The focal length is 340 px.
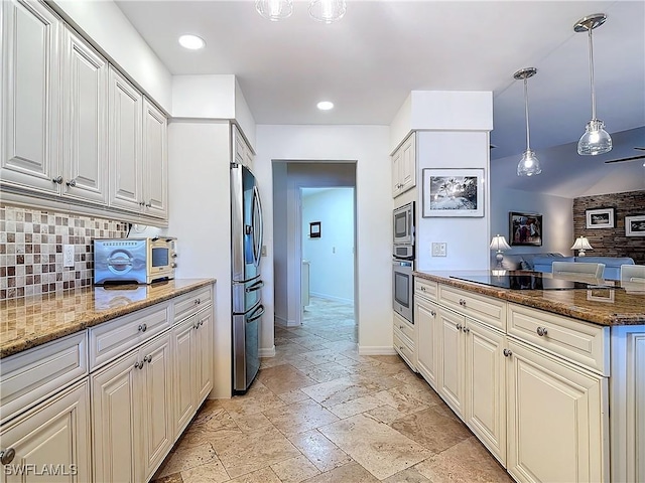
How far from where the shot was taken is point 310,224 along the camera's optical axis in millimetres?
7918

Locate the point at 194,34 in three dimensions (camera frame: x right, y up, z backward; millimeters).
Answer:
(-776, 1251, -2049)

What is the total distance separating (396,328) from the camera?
340 cm

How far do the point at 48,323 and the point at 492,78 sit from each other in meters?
3.11

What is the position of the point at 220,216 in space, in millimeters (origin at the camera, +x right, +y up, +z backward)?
(-774, 187, -2564)

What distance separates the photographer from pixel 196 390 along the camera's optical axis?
211 cm

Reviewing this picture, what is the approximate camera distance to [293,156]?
11.7ft

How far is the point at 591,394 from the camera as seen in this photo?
1.10 m

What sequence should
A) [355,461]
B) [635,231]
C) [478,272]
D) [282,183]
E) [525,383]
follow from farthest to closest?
[635,231]
[282,183]
[478,272]
[355,461]
[525,383]

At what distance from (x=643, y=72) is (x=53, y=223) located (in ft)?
13.6

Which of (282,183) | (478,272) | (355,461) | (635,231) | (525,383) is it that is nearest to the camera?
(525,383)

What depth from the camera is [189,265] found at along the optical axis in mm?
2551

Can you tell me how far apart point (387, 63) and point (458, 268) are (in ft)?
5.73

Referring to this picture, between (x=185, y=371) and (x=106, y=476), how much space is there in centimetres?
77

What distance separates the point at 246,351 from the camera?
2.61m

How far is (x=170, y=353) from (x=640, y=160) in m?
9.29

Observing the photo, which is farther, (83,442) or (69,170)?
(69,170)

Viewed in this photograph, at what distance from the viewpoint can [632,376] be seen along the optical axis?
3.42ft

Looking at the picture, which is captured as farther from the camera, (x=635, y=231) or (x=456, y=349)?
(x=635, y=231)

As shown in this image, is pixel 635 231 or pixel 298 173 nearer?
pixel 298 173

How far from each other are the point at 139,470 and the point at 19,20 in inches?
71.4

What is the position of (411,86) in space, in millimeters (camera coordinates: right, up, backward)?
(729, 1273, -2773)

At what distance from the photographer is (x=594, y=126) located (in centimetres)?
215
